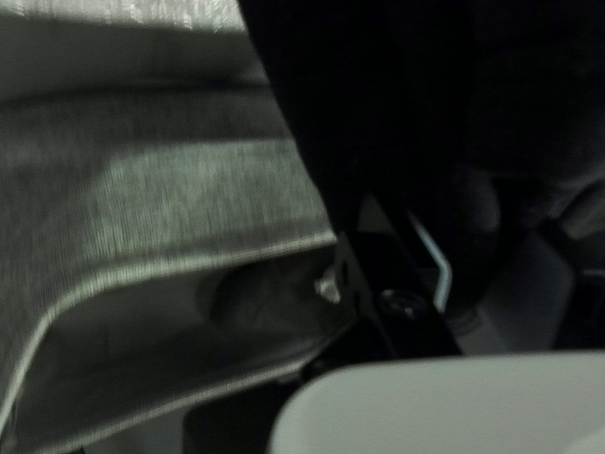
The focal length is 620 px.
Prompt: Give the depth of the point at x=583, y=323 relative to the camera. Give it in metres.
Response: 0.126

Prompt: What's the camera's distance to the point at x=453, y=170 (metres)?
Response: 0.135

Prompt: How far does the camera sit from the point at x=290, y=62 (metres)?
Response: 0.145

